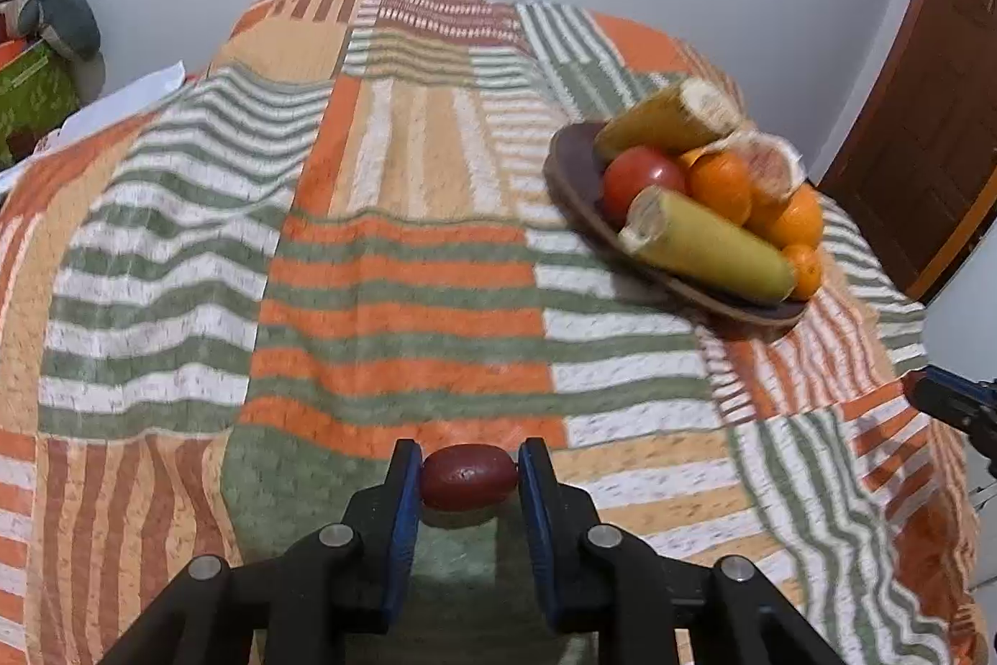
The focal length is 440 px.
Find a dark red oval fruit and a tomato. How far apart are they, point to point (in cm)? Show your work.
Dark red oval fruit: at (467, 487), depth ≈ 11.3 cm
Tomato: at (641, 175), depth ≈ 19.8 cm
Gap across the image ≈ 14.8 cm
Depth gap = 19.8 - 11.3 = 8.5 cm
Total distance = √(gap across the image² + depth gap²) = √(14.8² + 8.5²) = 17.1 cm
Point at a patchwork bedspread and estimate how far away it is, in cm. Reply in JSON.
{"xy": [399, 278], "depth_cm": 18.2}
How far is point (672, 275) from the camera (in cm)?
18.9
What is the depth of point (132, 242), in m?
0.154
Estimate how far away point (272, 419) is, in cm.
12.9
